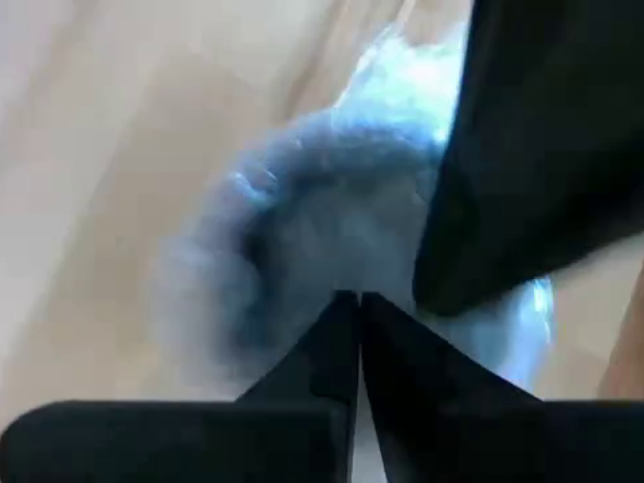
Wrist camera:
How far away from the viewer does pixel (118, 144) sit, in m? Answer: 0.177 metres
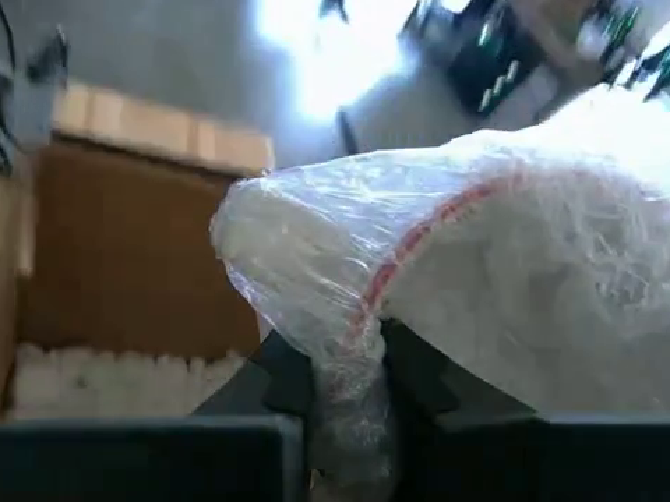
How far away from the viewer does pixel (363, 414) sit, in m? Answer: 0.077 metres
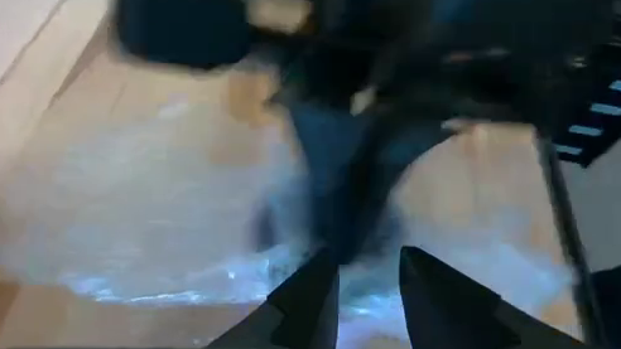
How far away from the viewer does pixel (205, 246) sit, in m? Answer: 0.294 metres
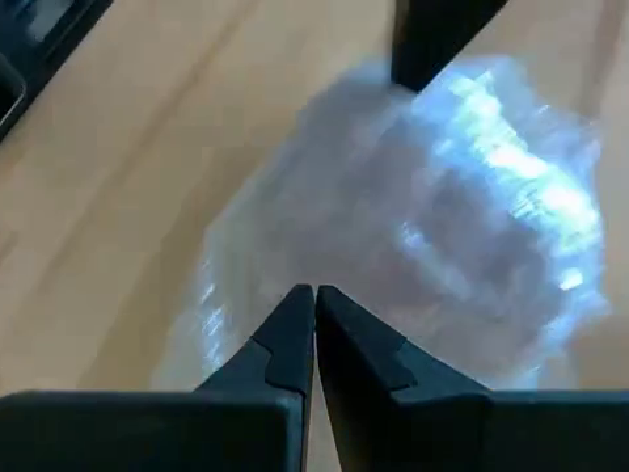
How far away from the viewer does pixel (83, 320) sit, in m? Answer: 0.176 metres
